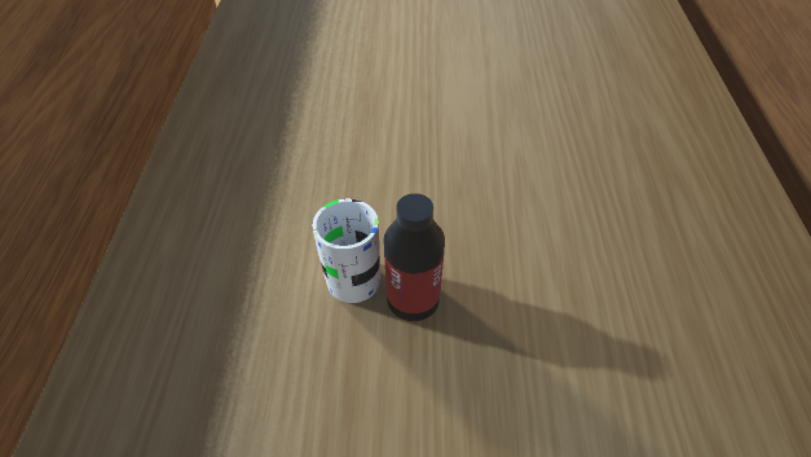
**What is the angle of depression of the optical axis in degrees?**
50°

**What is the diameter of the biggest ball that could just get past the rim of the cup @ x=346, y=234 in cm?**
5.2 cm

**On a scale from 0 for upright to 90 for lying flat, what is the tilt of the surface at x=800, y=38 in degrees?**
0°

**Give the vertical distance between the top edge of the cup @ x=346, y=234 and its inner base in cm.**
8.9 cm

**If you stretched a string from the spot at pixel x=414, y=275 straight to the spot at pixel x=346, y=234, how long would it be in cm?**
10.6 cm

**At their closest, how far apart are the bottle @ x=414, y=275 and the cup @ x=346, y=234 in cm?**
0.9 cm

